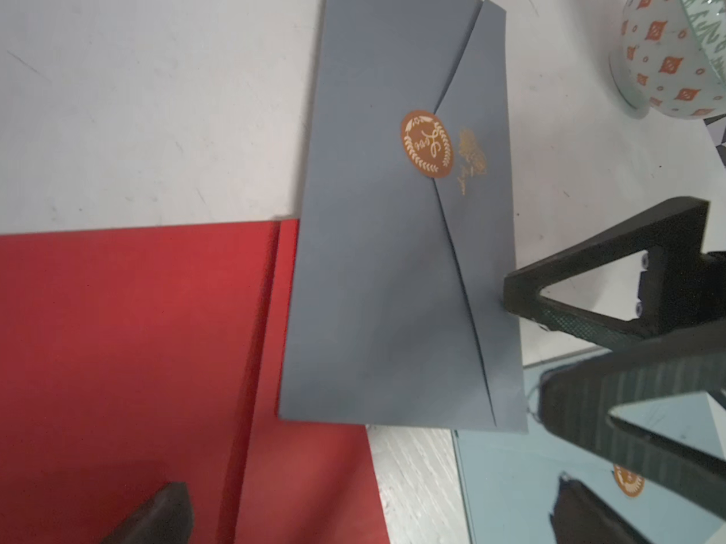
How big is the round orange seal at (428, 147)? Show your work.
Actual size ~ 3.1 cm
Edges: (411, 112), (443, 176)
Size in pixels = sqrt((443 - 411)**2 + (176 - 112)**2) = 72 px
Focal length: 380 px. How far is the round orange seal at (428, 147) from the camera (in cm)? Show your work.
Distance from the camera = focal length * actual size / size in pixels = 380 * 3.1 / 72 = 16.4 cm
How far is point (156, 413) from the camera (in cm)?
10.3
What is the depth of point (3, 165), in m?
0.10
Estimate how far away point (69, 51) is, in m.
0.11
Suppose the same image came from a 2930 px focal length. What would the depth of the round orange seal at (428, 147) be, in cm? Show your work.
Distance from the camera = focal length * actual size / size in pixels = 2930 * 3.1 / 72 = 126.2 cm
